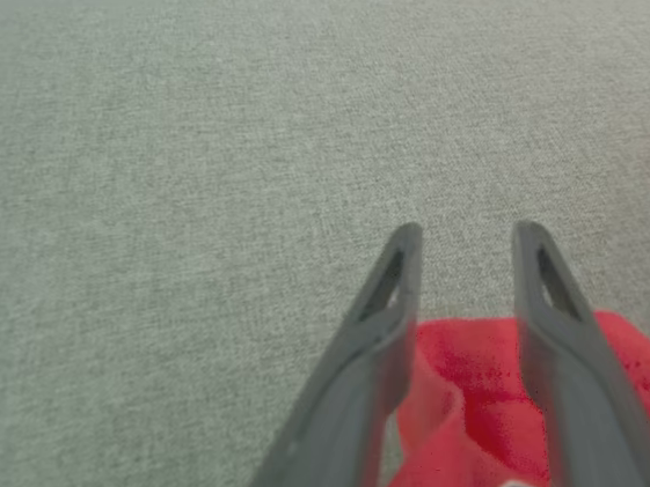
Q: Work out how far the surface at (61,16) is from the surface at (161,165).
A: 11.3 cm
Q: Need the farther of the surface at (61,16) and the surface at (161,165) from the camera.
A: the surface at (61,16)
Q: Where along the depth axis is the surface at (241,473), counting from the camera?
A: 12.7 cm
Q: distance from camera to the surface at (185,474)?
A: 12.8 cm
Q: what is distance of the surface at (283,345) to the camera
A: 14.4 cm
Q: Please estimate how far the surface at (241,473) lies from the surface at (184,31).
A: 18.1 cm
